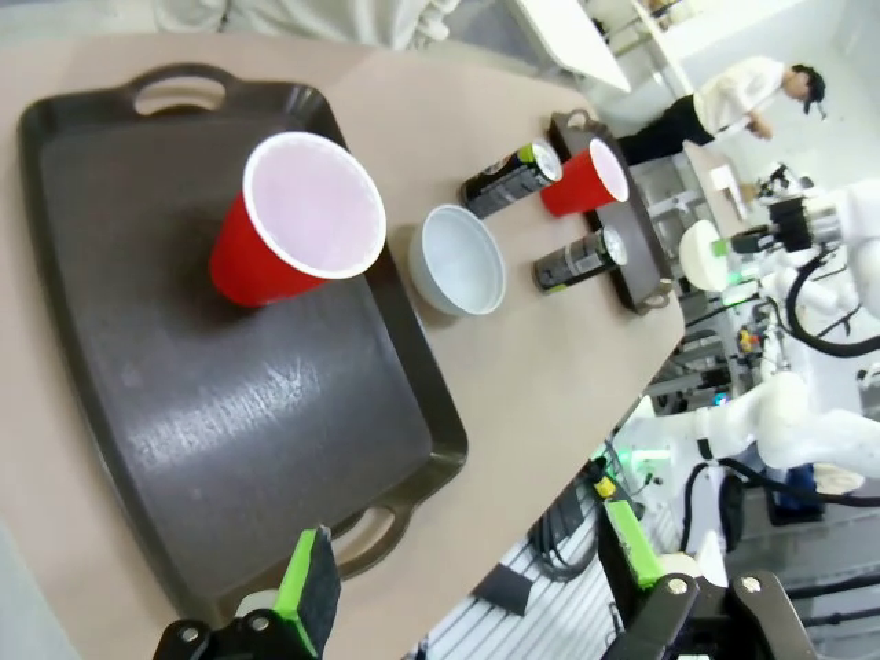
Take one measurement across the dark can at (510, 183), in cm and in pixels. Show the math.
Physical size ≈ 4.7 cm
Endpoints: (500, 161), (518, 198)
Size in pixels = √((518 - 500)² + (198 - 161)²) = 41 px
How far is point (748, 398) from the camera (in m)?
0.881
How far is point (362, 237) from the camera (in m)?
0.316
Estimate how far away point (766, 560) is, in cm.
282.3
